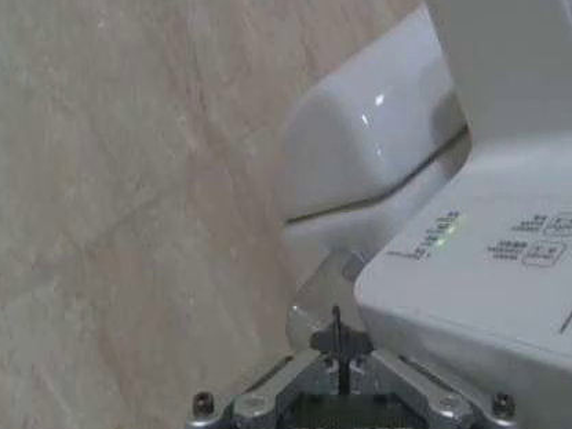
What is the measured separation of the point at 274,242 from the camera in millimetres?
473

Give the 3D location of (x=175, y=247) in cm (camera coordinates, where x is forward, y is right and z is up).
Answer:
(45.4, -10.8, -2.5)

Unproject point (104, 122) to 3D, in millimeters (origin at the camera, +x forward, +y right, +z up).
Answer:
(392, -153, 58)

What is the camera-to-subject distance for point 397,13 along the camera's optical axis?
0.497 meters

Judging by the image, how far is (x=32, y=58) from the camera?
370mm

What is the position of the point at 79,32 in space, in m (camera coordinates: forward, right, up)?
(0.368, -0.163, 0.108)

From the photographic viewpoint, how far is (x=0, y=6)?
0.347 m

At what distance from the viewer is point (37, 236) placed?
0.412 m

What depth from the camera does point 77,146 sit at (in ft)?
1.307

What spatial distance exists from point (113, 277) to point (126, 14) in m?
0.181

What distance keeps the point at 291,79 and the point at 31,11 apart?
21.3cm

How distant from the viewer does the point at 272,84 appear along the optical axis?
419 mm

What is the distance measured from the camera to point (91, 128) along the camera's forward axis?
0.393 meters

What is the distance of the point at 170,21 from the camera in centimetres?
39.2
